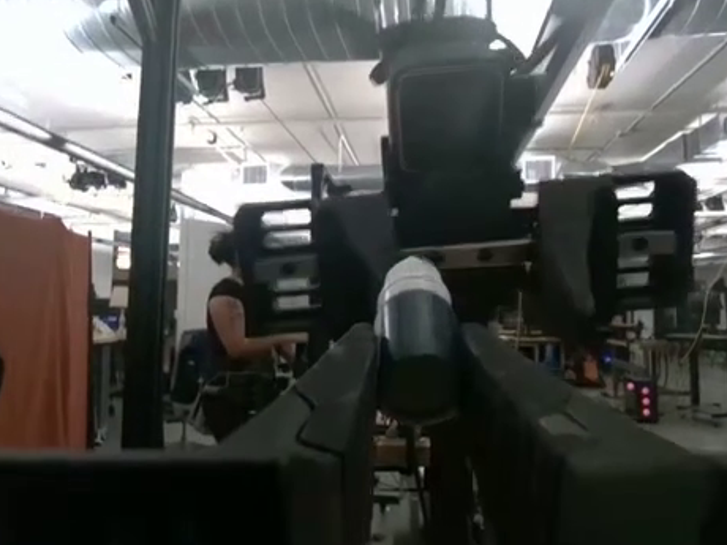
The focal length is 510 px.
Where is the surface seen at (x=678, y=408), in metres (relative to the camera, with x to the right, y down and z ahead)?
(3.155, 1.359, 5.040)

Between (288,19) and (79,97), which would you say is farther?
(79,97)

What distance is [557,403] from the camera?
70 mm

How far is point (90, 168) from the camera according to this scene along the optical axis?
5.088 meters

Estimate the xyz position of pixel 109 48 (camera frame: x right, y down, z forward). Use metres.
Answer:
(-1.541, -1.364, 3.093)

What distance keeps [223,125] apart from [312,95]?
108.2 cm

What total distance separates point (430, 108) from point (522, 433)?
0.165 meters

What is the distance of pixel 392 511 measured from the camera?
3004 mm

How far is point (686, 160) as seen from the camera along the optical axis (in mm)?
5051

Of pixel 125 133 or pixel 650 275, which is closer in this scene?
pixel 650 275

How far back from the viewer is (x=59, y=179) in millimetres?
5113

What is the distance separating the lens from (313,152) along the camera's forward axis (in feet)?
17.820

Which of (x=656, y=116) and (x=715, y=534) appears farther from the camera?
(x=656, y=116)

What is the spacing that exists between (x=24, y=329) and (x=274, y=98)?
285.8 centimetres

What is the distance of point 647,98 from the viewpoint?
14.415 feet

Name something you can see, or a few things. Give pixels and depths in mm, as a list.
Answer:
- small food coloring bottle [414,345]: 99 mm

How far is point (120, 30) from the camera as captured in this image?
9.644 feet

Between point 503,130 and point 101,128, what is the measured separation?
472.8 centimetres
